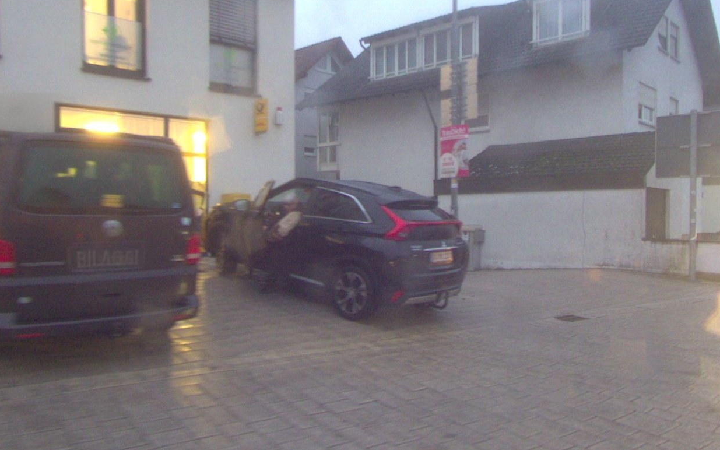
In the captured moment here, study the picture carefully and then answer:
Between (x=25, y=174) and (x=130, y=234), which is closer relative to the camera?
(x=25, y=174)

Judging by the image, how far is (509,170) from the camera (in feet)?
59.2

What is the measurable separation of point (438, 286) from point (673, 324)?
3.61 metres

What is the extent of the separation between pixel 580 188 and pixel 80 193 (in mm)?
14393

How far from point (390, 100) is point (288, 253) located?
17.9 metres

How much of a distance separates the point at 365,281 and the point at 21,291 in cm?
383

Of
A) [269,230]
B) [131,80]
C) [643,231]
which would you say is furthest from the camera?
[643,231]

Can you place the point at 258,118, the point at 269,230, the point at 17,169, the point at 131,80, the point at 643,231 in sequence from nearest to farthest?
1. the point at 17,169
2. the point at 269,230
3. the point at 131,80
4. the point at 258,118
5. the point at 643,231

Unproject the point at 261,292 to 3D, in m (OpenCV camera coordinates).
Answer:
(-1.37, 0.91, 8.00)

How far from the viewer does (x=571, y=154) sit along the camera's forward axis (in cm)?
1771

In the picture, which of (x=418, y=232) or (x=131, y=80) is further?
(x=131, y=80)

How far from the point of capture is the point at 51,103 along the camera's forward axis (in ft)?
32.5

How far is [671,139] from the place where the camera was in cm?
1447

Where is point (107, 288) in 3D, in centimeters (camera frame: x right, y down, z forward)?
(-210, 51, 475)

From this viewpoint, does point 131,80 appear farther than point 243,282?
Yes

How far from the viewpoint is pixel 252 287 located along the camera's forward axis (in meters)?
8.25

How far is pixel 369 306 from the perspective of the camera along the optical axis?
23.1 feet

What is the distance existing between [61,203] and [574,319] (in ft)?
22.2

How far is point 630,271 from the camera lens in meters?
14.7

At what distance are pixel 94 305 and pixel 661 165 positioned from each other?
1409 cm

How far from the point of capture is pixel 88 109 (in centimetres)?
1063

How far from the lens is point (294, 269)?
7.85 meters

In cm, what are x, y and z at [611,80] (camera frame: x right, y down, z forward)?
(805, -446, 1869)
